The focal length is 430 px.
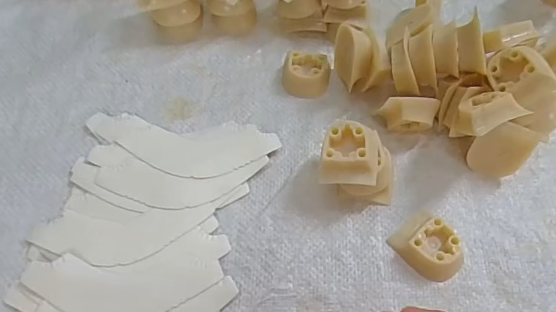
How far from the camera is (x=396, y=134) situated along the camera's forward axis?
33.0cm

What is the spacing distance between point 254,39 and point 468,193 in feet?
0.730

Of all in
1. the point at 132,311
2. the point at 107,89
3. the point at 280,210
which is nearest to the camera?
the point at 132,311

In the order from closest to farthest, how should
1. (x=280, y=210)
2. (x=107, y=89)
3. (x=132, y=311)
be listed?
1. (x=132, y=311)
2. (x=280, y=210)
3. (x=107, y=89)

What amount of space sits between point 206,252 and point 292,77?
0.498 ft

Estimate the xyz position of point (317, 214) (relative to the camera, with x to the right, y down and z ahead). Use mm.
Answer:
(29, 42, 301)

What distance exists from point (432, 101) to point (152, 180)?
21.0 centimetres

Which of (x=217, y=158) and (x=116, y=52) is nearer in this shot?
(x=217, y=158)

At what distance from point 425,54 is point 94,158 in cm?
25.2

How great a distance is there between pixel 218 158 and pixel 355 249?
0.391ft

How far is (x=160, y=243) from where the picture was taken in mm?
290

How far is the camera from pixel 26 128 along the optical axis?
1.123ft

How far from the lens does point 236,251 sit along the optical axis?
11.39 inches

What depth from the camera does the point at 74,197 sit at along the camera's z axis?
0.312 metres

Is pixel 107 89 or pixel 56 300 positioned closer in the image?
pixel 56 300

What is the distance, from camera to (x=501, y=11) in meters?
0.388

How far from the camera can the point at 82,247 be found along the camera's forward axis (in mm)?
287

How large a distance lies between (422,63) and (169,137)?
0.197 m

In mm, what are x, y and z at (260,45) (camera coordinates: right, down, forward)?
(-14, -97, 378)

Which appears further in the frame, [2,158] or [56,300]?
[2,158]

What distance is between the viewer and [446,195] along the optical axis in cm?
30.6

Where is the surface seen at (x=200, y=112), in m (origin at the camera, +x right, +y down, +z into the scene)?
(-0.061, -0.034, 0.344)

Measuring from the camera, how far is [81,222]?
11.78 inches
